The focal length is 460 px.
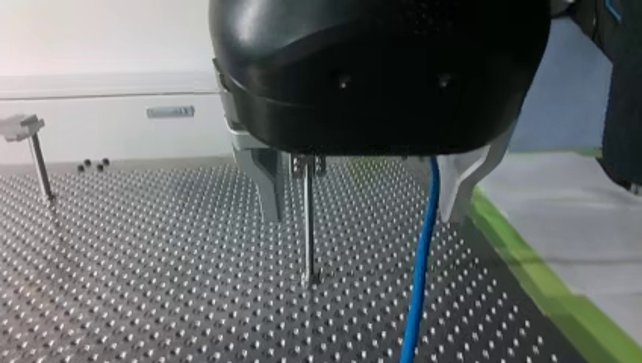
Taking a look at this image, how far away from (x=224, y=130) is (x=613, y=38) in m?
0.966

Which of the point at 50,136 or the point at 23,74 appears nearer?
the point at 50,136

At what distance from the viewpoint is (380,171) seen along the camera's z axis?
2.357ft

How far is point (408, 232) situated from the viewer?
0.532m

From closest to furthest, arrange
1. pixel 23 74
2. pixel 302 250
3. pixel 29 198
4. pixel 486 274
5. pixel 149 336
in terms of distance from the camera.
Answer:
1. pixel 149 336
2. pixel 486 274
3. pixel 302 250
4. pixel 29 198
5. pixel 23 74

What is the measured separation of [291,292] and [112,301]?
0.159 metres

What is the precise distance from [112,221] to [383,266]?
0.333 meters

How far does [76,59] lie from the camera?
1371 mm

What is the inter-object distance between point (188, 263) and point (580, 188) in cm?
58.0

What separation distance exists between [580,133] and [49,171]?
98.2cm

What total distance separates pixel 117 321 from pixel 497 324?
1.028 feet

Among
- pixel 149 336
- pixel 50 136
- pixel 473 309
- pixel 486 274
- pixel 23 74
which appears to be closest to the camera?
pixel 149 336

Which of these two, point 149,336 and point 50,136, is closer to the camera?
point 149,336

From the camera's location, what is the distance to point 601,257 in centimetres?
48.9

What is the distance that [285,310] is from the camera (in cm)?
39.4

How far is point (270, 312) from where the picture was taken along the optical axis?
1.288ft

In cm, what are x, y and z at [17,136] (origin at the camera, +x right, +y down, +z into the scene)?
(-37.0, -7.1, 55.2)

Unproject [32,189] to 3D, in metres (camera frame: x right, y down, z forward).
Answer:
(-0.417, -0.009, 0.656)

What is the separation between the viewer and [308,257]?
1.416ft

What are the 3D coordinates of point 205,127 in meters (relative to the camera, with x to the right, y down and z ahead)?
(-0.323, -0.182, 1.229)

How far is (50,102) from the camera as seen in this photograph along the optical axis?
3.815 feet

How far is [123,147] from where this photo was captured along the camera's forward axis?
1.225 m

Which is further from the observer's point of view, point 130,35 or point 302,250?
point 130,35
